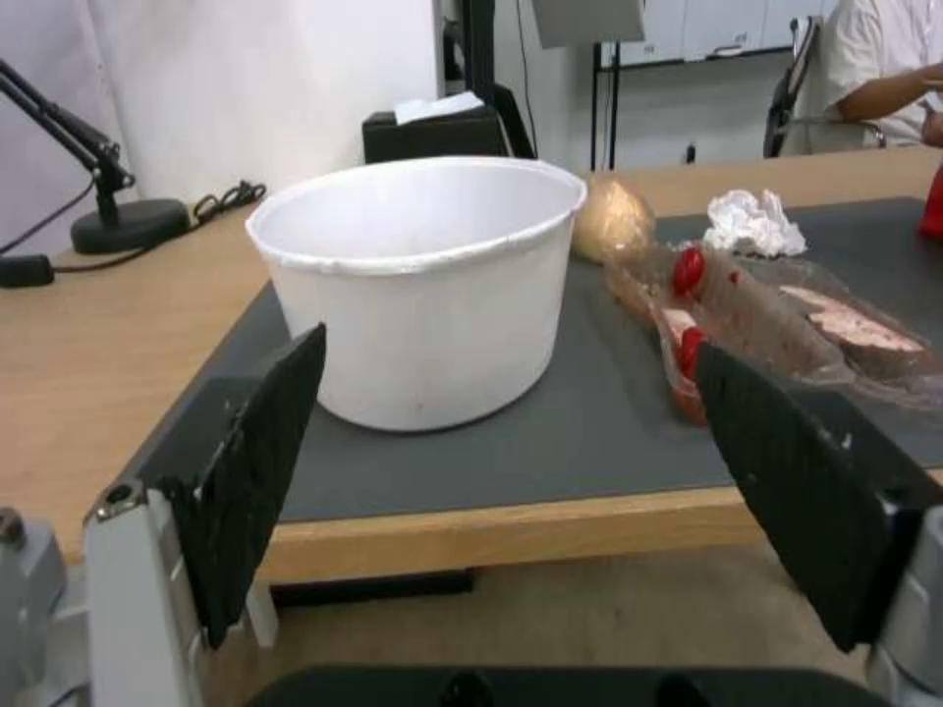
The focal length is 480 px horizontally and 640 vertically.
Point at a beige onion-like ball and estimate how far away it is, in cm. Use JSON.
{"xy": [612, 218], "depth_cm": 45.9}
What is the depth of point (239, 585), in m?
0.089
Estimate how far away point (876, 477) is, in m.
0.075
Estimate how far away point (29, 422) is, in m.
0.345
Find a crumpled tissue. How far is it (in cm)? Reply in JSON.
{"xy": [754, 223], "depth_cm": 46.9}
